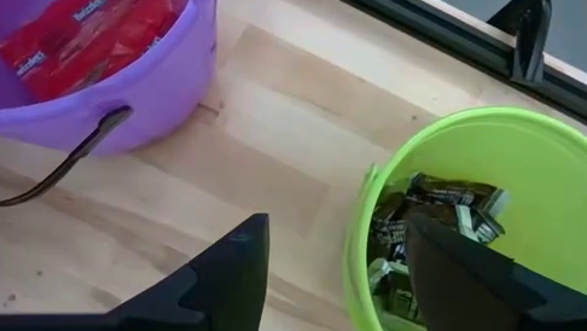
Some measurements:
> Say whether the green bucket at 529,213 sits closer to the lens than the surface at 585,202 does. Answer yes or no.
no
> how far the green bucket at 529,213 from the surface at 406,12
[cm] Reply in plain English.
As the crow flies, the green bucket at 529,213 to the surface at 406,12 is 17.3 cm.
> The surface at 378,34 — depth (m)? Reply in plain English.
Looking through the camera, the surface at 378,34 is about 0.315 m away.
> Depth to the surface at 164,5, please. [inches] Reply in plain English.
The depth of the surface at 164,5 is 11.0 in.
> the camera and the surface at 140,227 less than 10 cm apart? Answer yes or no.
no
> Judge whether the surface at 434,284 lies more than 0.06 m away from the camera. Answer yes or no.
yes
